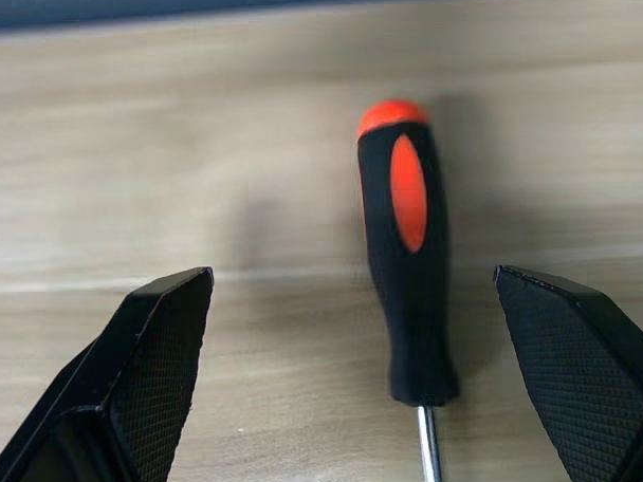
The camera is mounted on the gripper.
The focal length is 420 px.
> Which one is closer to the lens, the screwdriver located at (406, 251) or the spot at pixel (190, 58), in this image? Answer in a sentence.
Of the screwdriver located at (406, 251) and the spot at pixel (190, 58), the camera is closer to the screwdriver located at (406, 251).
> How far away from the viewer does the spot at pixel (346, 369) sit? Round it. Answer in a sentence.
In camera coordinates, the spot at pixel (346, 369) has a depth of 13cm.
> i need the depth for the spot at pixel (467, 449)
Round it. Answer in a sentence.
The distance between the lens and the spot at pixel (467, 449) is 11cm.
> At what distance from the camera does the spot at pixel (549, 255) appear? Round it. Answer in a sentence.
The range from the camera to the spot at pixel (549, 255) is 13cm.
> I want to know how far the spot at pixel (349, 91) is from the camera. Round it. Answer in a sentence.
The depth of the spot at pixel (349, 91) is 15cm.
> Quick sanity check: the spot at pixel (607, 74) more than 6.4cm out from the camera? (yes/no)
yes
